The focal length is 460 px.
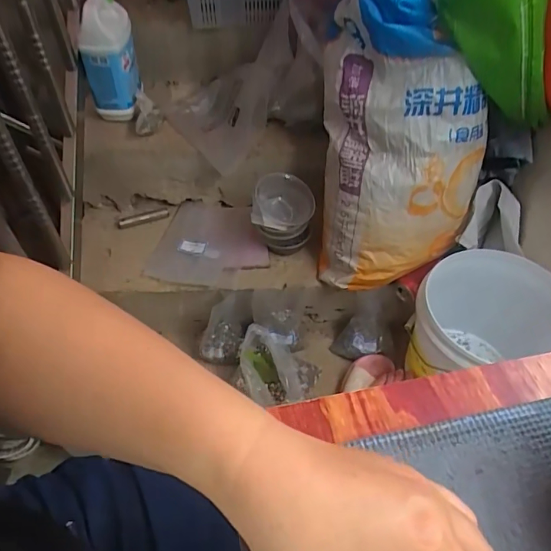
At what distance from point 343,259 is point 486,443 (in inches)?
26.57

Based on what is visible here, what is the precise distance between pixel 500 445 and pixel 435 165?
612 millimetres

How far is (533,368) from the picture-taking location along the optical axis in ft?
1.058

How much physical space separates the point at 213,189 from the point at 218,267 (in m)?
0.215

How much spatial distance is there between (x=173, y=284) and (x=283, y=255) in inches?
10.18

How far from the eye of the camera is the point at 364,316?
1042 mm

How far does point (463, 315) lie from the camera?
0.994 metres

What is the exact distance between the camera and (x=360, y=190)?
85.6 cm

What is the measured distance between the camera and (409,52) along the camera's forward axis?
776mm

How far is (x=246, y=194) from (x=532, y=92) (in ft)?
2.090

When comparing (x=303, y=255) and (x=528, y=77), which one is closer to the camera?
(x=528, y=77)

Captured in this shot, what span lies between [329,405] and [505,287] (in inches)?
30.17

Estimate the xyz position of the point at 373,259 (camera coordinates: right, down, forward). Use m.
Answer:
(0.191, -0.031, 0.895)

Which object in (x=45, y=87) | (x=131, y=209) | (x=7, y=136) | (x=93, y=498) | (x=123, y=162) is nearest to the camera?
(x=93, y=498)

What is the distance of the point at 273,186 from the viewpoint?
39.66 inches

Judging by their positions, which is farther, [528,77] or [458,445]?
[528,77]

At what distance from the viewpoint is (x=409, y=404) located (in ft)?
0.995

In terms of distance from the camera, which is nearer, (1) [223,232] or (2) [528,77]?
(2) [528,77]

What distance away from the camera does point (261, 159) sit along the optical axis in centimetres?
109.0

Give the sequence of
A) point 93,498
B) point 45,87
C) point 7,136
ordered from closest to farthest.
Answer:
point 93,498
point 7,136
point 45,87

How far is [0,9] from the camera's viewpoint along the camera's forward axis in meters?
0.821

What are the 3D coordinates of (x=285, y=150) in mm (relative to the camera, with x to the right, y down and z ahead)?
(25, -298, 1096)

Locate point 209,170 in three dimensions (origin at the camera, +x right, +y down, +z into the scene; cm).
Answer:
(-15.6, -24.8, 108.7)
